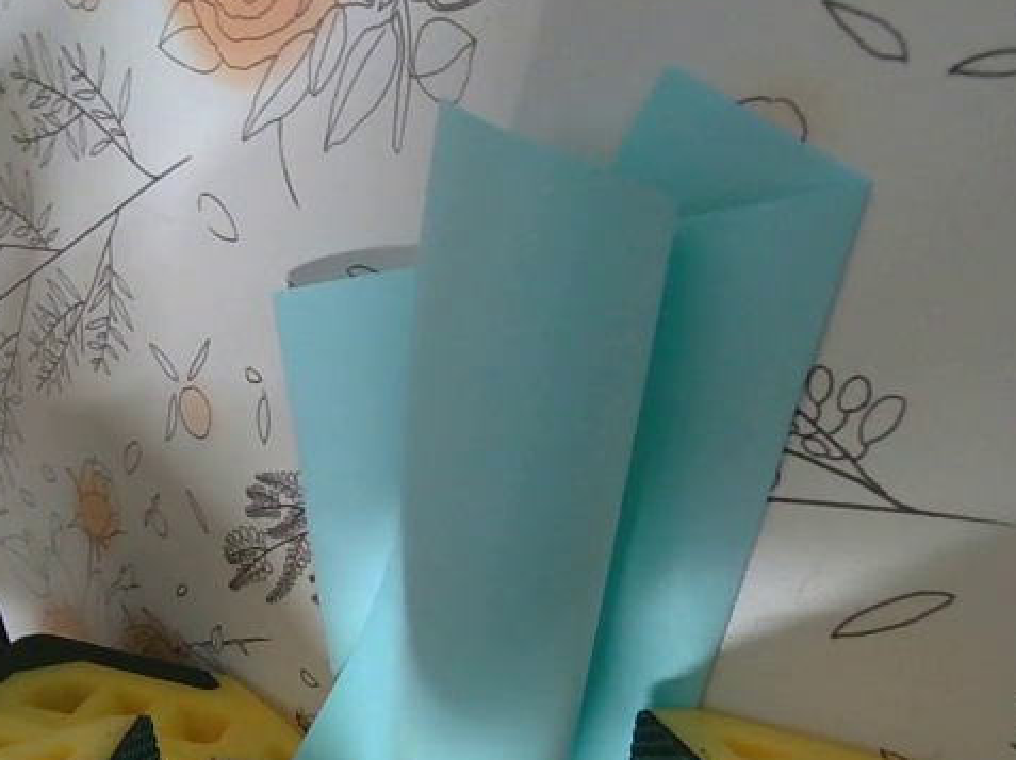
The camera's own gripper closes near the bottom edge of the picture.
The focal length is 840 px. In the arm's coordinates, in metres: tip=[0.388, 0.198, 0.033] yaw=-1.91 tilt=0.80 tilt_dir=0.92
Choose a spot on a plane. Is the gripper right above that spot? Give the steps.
Plane: pixel (554, 563)
Where the gripper would land: (424, 735)
Offset right in the picture ~ 0.015 m
Offset up in the picture ~ 0.024 m
Picture right, in the arm's axes = (cos(yaw), sin(yaw)) = (cos(-1.91), sin(-1.91)) = (-0.333, -0.943)
Picture up, in the arm's axes = (-sin(yaw), cos(yaw)) = (0.943, -0.333)
Move = offset right * picture right + offset up * picture up = 0.015 * (-0.333, -0.943) + 0.024 * (0.943, -0.333) = (0.018, -0.022) m
Goal = tip + move = (0.388, 0.198) + (0.018, -0.022) = (0.406, 0.176) m
Distance to move = sqrt(0.018**2 + (-0.022)**2) = 0.028 m
Lined up (within 0.02 m)? 0.028 >= 0.02, so no
